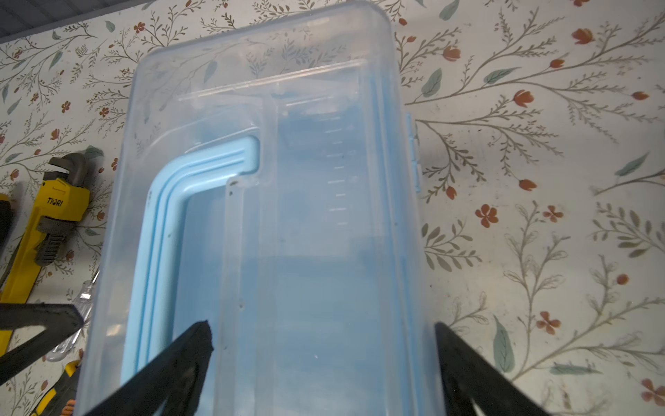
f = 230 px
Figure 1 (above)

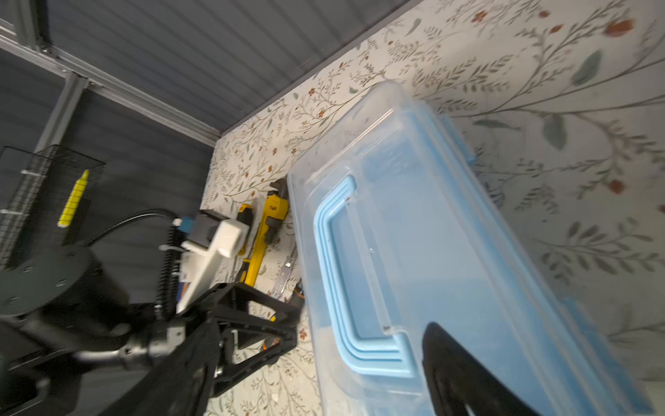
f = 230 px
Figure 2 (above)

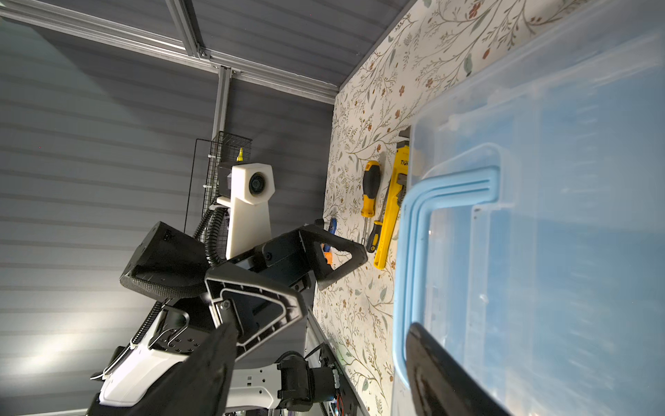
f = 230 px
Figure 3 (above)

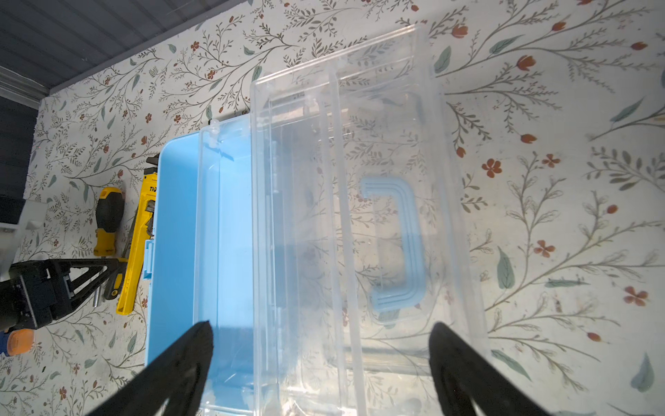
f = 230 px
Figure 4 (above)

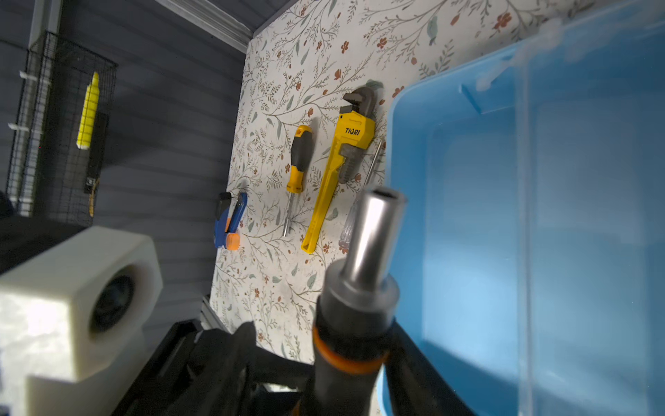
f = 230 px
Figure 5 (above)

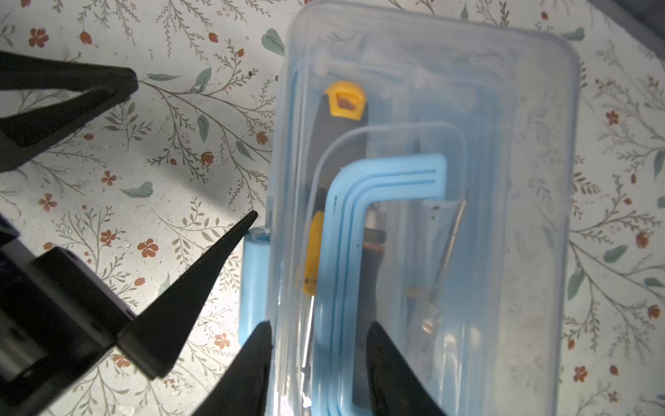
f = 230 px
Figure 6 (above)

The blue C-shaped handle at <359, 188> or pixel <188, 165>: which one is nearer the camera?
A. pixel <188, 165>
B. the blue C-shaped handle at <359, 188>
B
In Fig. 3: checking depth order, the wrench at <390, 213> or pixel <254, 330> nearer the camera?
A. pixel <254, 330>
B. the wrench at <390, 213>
A
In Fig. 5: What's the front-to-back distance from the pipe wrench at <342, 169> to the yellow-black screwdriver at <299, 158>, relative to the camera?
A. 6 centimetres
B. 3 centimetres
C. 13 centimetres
A
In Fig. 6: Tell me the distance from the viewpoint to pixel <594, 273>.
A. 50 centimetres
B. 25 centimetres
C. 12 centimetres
B
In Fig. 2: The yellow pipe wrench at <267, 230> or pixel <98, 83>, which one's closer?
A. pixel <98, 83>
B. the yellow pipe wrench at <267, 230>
B
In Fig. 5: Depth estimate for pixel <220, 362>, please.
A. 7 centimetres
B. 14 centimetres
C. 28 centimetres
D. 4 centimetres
A
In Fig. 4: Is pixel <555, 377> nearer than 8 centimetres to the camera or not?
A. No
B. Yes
A
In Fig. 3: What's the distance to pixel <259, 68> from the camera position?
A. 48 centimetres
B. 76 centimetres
B
